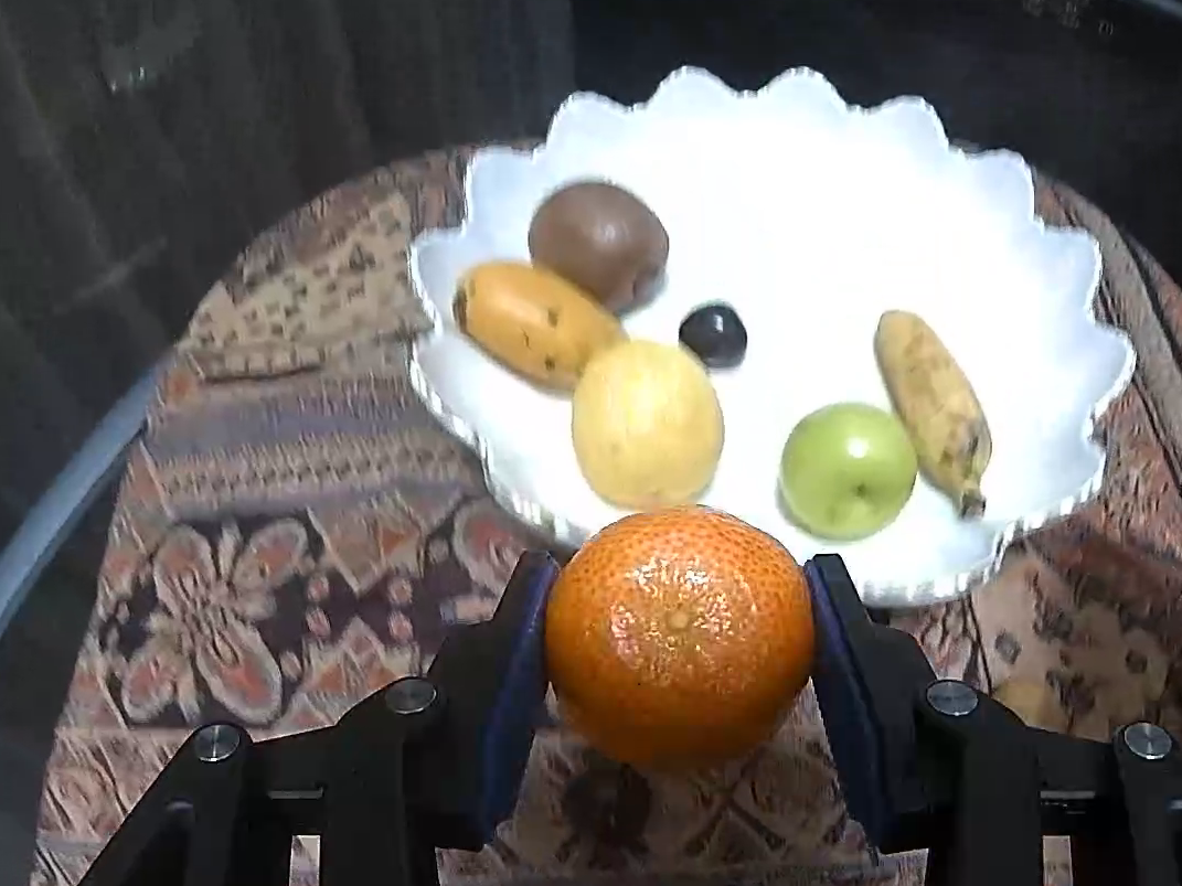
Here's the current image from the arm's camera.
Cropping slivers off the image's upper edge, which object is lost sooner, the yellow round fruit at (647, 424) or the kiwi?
the kiwi

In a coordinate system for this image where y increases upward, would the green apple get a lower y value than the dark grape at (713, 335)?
yes

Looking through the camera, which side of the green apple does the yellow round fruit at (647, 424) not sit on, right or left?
right

